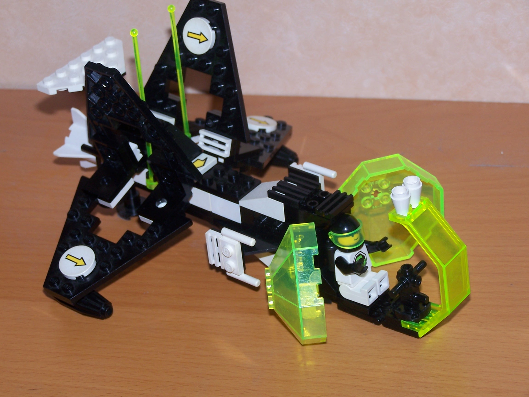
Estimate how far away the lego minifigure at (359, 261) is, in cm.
65.0
